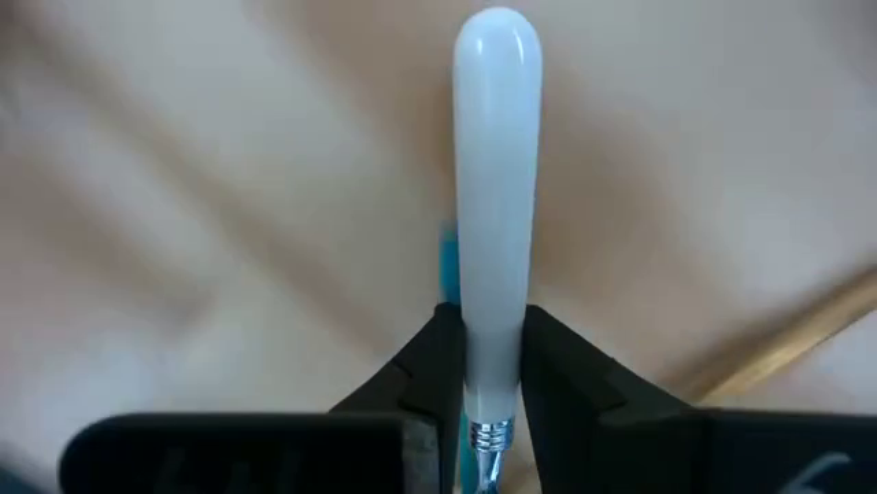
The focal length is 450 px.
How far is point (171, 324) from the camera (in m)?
0.116
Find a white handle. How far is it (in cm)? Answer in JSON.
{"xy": [496, 163], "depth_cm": 8.3}
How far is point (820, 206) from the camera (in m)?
0.112
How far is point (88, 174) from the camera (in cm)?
10.4
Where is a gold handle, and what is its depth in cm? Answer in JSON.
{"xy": [809, 330], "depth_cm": 12.2}
